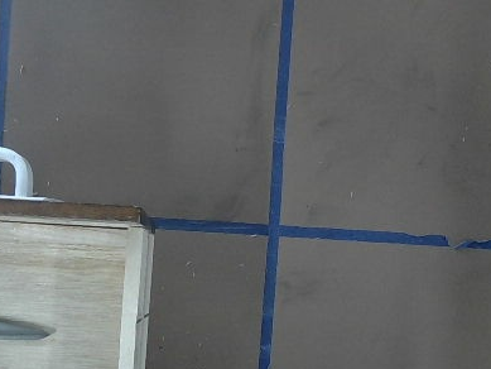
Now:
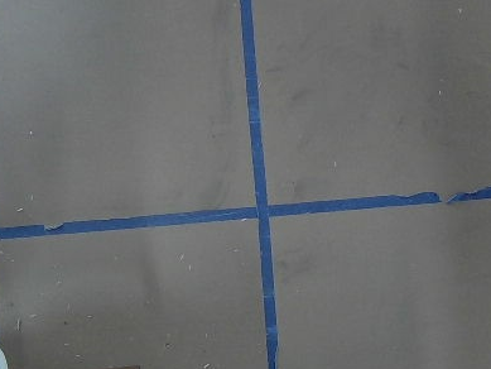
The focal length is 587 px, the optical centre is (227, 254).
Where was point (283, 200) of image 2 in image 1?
[295, 222]
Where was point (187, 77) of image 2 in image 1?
[219, 88]
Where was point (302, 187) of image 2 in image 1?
[316, 212]
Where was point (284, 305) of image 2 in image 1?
[282, 325]
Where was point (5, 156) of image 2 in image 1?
[28, 138]
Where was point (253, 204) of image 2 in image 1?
[265, 221]
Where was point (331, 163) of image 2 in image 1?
[347, 193]
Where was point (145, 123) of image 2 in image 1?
[171, 126]
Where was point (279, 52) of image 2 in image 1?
[312, 77]
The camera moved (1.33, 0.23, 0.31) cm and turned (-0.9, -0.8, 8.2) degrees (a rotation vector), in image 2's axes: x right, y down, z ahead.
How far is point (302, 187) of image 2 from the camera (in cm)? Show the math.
In image 1: (316, 212)
Lens distortion: small
Without the rotation = (316, 212) rotated by (0.9, 0.8, -8.2) degrees = (317, 190)
Disparity in x = 317 - 302 = 15 px
Pixels from centre = 317 - 227 = 90 px
Depth = (focal length * move right - pixels from centre * move ahead) / disparity = (587 * 1.33 - 90 * 0.31) / 15 = (780.71 - 27.9) / 15 = 752.81 / 15 = 50.2 cm
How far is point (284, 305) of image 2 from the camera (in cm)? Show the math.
In image 1: (282, 325)
Lens distortion: small
Without the rotation = (282, 325) rotated by (0.9, 0.8, -8.2) degrees = (299, 307)
Disparity in x = 299 - 284 = 15 px
Pixels from centre = 299 - 227 = 72 px
Depth = (focal length * move right - pixels from centre * move ahead) / disparity = (587 * 1.33 - 72 * 0.31) / 15 = (780.71 - 22.32) / 15 = 758.39 / 15 = 50.6 cm
